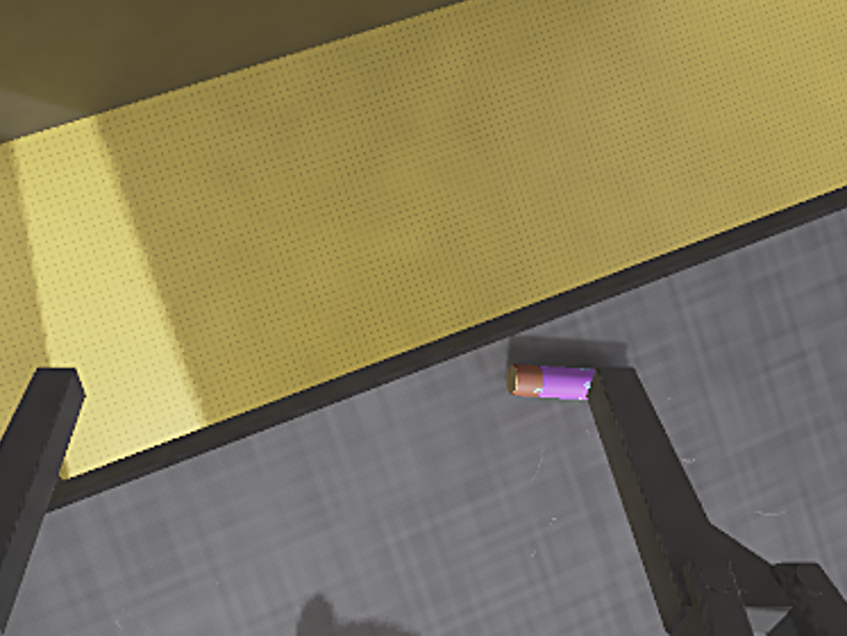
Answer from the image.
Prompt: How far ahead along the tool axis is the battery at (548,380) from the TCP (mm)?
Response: 56 mm along the approach axis.

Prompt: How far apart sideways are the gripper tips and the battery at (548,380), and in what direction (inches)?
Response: Maybe 2.8 in to the right.

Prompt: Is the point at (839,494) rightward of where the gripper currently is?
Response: yes

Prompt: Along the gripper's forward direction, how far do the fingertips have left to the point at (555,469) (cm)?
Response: The point at (555,469) is 4.3 cm ahead.

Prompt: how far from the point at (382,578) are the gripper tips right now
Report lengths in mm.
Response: Estimated at 122 mm.

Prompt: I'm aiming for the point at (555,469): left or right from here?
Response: I'd say right.

